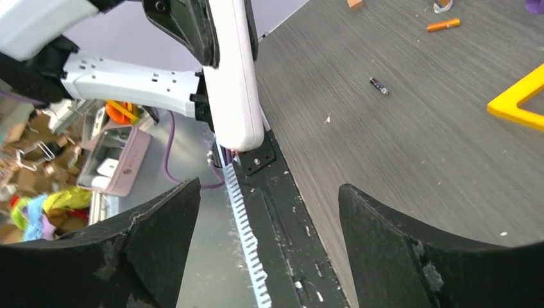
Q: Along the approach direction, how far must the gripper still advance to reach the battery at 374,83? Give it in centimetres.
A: 29.0 centimetres
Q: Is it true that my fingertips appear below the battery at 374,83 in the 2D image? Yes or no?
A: yes
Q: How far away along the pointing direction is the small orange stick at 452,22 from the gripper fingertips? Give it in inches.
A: 13.2 inches
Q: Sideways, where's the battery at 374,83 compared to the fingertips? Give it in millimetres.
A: right 165 millimetres
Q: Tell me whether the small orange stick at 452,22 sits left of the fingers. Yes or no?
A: no
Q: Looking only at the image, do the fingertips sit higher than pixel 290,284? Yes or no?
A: yes
